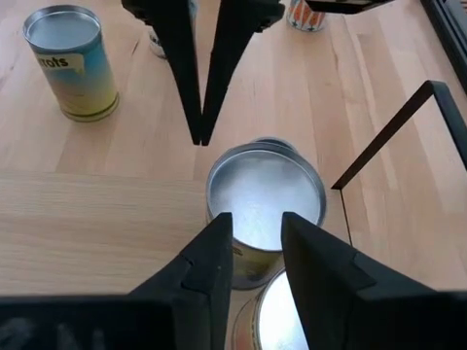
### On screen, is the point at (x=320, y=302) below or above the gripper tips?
Below.

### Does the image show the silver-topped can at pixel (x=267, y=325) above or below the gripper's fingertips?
Below.

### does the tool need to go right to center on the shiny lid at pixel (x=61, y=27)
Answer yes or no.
No.

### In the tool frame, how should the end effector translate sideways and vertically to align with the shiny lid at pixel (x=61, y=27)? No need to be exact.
Left: 17 cm / up: 8 cm.

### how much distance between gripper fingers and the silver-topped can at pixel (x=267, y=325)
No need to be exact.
Roughly 6 cm.

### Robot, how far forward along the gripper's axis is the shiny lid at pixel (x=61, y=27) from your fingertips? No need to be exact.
Roughly 23 cm.

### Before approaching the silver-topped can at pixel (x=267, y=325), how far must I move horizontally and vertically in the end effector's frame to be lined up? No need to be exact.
Right: 1 cm / down: 5 cm.

